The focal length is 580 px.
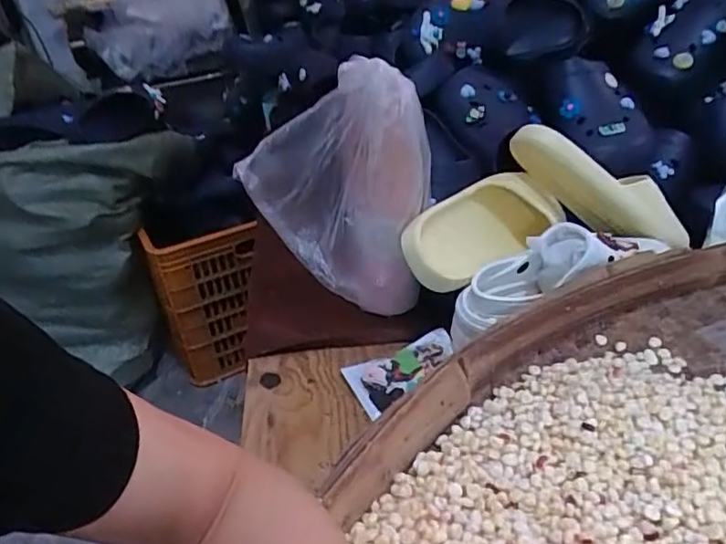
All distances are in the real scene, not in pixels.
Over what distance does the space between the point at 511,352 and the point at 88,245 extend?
985 millimetres

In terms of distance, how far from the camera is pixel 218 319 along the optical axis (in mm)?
1344

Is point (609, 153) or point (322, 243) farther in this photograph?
point (609, 153)

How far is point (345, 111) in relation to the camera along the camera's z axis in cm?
53.0

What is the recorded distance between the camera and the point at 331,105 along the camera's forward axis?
54.2cm

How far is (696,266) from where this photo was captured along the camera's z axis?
0.554 meters

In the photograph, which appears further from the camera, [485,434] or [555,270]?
[555,270]

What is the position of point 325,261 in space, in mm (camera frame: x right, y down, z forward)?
(-39, -11, 603)

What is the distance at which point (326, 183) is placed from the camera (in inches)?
23.18

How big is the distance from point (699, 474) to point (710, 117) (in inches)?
22.72

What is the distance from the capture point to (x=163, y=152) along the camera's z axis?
1197mm

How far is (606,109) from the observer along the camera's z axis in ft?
2.286

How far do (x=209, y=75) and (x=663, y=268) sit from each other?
1.821m

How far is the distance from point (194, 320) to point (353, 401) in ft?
2.862

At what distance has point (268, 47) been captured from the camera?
119.4 cm

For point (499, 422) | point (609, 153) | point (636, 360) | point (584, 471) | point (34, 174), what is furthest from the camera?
point (34, 174)

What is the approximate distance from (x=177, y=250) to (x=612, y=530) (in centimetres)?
100.2

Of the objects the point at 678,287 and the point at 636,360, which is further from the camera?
the point at 678,287

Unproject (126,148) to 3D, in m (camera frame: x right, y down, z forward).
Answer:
(-0.473, -0.247, 1.168)

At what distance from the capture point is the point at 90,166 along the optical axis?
1.133 metres

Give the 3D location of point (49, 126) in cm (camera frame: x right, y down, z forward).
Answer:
(-61.3, -28.5, 114.3)

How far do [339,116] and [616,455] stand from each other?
0.361 m

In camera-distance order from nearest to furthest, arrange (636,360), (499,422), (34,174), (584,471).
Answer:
(584,471) → (499,422) → (636,360) → (34,174)
